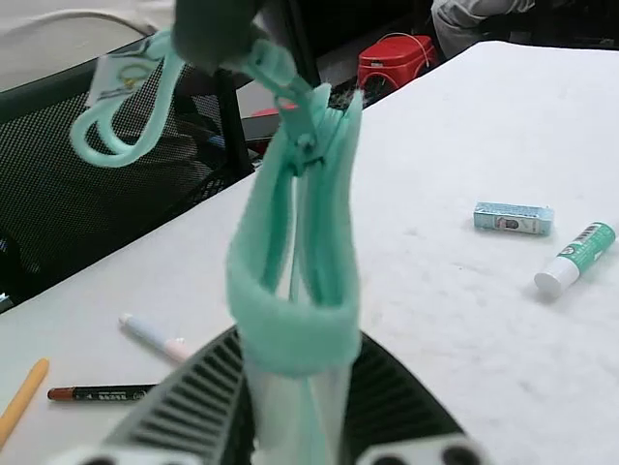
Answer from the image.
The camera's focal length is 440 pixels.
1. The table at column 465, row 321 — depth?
~29.2 cm
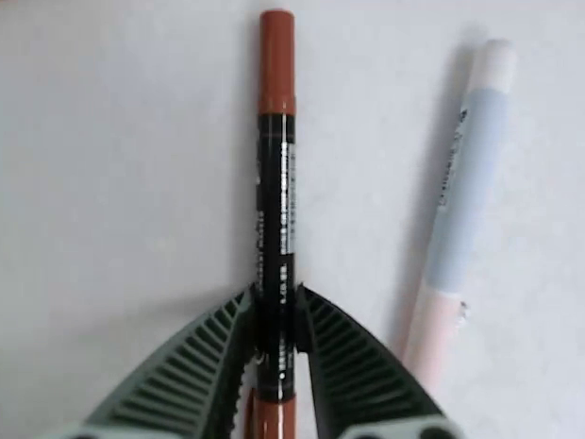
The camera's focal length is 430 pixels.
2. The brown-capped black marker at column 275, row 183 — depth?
~13.2 cm
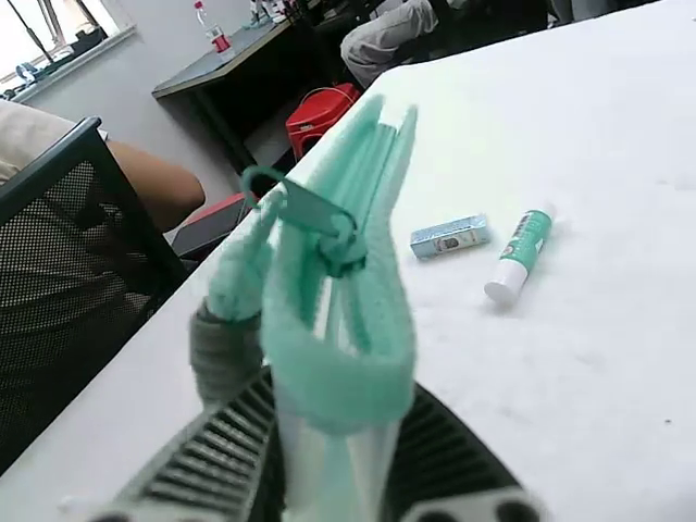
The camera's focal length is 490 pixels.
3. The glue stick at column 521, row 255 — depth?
~29.9 cm
